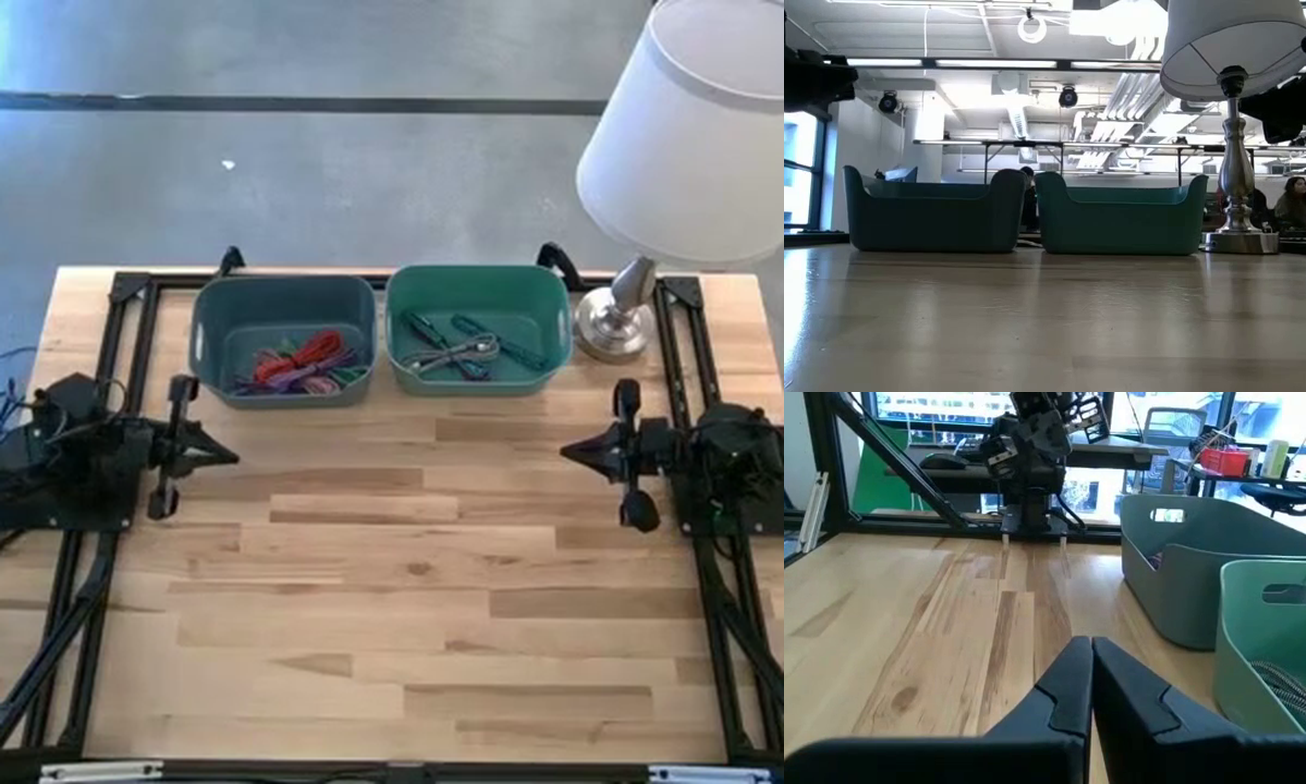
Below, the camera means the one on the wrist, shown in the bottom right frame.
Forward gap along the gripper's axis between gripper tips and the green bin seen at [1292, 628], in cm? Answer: About 23.5 centimetres, forward only.
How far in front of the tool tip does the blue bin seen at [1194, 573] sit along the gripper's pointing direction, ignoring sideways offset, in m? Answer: The blue bin seen at [1194, 573] is 0.261 metres ahead.
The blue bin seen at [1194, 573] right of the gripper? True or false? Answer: True.
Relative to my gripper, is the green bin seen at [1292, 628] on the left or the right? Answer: Hmm, right.
